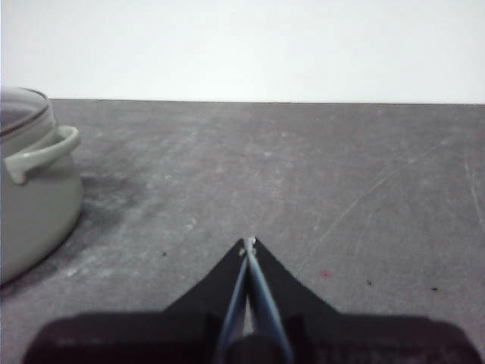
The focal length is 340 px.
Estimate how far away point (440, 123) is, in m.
0.611
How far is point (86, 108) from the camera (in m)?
0.802
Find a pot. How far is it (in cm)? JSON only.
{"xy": [34, 197], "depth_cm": 30.2}
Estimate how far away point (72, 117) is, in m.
0.740
